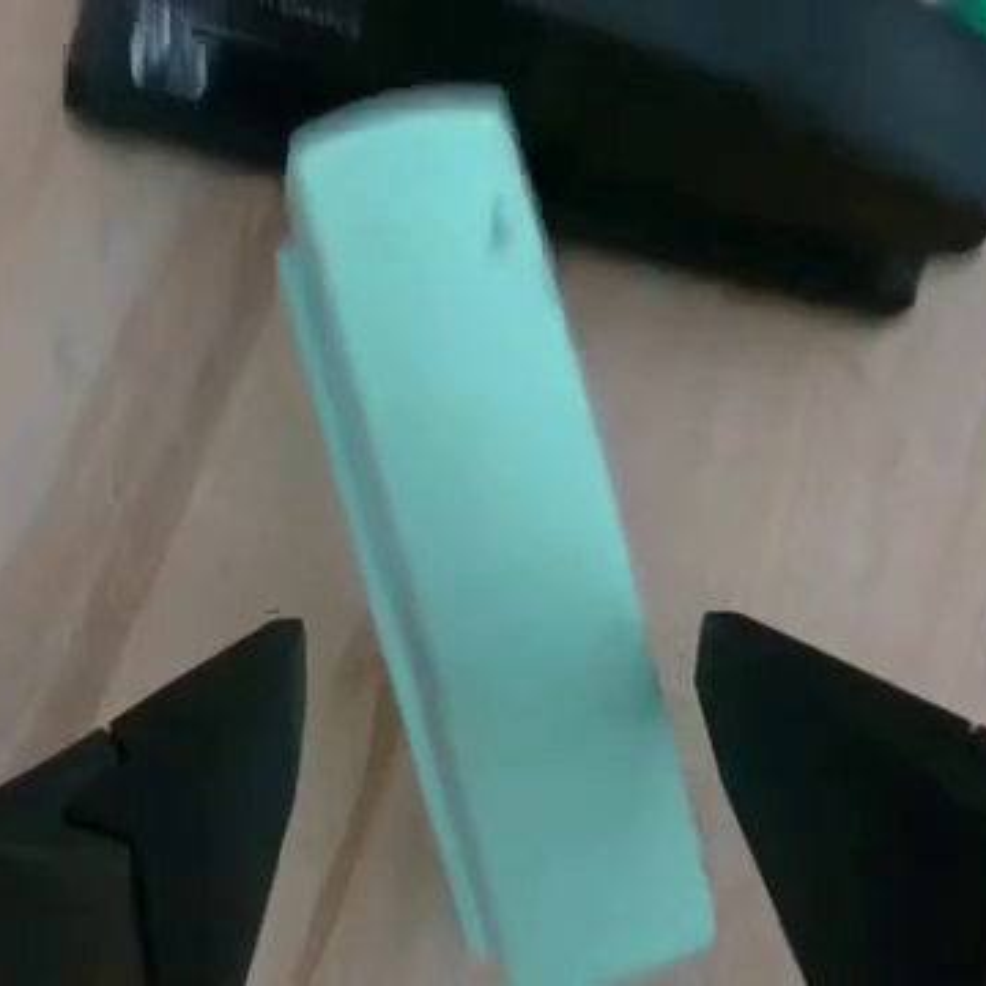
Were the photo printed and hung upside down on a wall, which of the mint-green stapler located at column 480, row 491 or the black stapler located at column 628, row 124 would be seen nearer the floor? the black stapler
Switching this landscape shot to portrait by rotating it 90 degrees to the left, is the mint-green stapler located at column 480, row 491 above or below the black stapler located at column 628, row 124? below
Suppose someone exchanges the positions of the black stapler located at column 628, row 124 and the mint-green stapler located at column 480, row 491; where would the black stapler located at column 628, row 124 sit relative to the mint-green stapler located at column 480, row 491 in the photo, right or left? left
